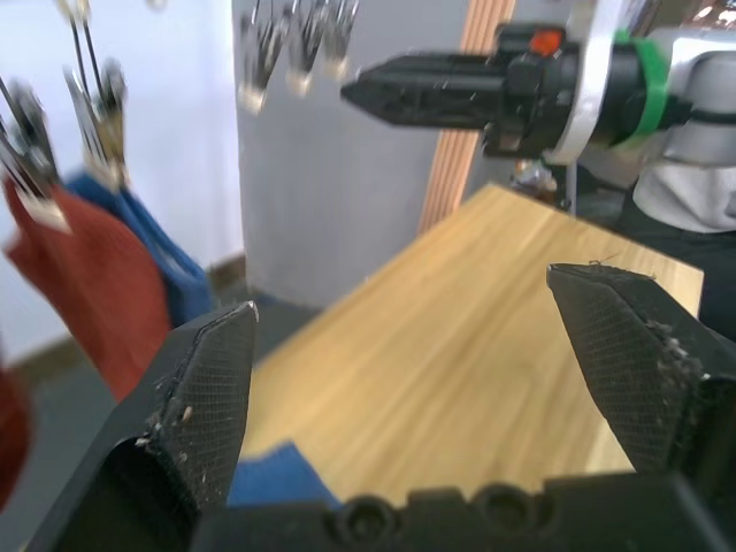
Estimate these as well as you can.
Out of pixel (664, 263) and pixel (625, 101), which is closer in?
pixel (625, 101)
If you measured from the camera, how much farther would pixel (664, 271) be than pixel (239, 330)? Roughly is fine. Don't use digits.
sixteen inches
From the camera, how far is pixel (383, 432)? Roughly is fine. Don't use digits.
thirteen inches
